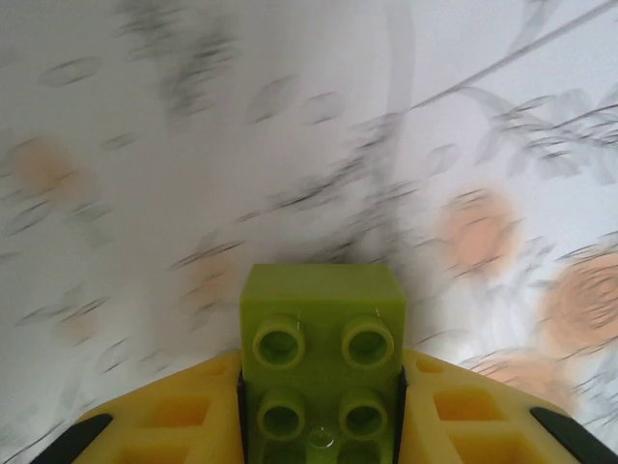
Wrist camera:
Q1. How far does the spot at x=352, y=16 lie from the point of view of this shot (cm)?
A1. 8.1 centimetres

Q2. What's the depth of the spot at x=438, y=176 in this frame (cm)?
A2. 9.0 centimetres

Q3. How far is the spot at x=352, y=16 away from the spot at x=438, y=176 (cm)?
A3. 4.1 centimetres

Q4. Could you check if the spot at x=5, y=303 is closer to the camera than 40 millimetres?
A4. no

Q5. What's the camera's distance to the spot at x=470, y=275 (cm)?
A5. 9.7 centimetres

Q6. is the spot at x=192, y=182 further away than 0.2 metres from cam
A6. no

